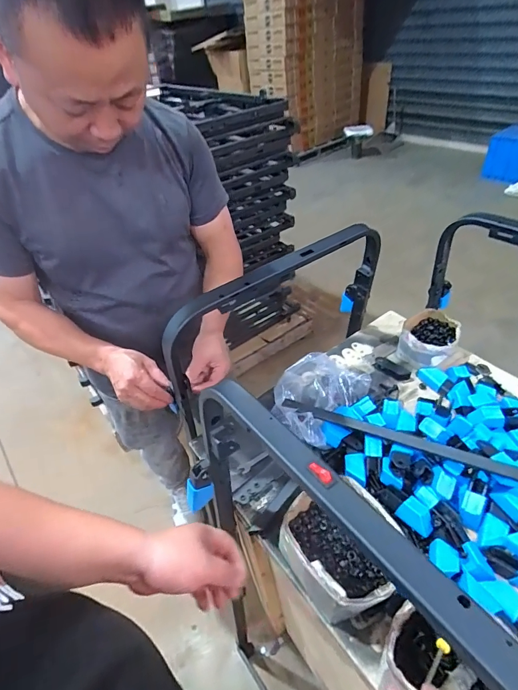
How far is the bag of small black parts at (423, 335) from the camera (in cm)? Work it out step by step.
Opposite edges: (398, 339), (458, 339)
Real span ≈ 13.5 cm
Span in the image = 458 − 398 = 60 px
Focal length ≈ 390 px
Depth = focal length × real span / span in the image = 390 × 13.5 / 60 = 87.8 cm
